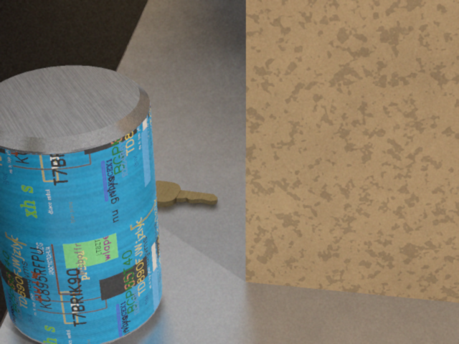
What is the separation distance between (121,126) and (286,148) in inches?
3.18

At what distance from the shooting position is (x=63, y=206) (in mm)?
337

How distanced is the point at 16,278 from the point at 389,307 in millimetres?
175

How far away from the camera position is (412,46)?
344mm

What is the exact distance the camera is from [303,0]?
13.42 inches

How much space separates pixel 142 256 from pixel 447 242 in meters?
0.140

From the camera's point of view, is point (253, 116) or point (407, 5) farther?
point (253, 116)

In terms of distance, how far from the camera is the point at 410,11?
336 millimetres

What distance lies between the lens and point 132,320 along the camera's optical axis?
38.3 cm

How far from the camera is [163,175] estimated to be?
0.509 metres

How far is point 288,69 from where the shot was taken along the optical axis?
1.174 ft

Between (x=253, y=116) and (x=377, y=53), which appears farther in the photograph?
(x=253, y=116)

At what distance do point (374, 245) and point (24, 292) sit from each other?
0.162 m

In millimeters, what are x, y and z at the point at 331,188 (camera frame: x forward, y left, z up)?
(386, -47, -7)

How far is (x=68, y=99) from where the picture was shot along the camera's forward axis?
0.352 metres

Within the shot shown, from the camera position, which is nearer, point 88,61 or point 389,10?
point 389,10

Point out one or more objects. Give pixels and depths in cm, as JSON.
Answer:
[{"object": "key", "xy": [176, 195], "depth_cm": 48.3}]

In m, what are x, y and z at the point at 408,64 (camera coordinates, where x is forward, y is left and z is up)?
(0.348, -0.074, 0.044)
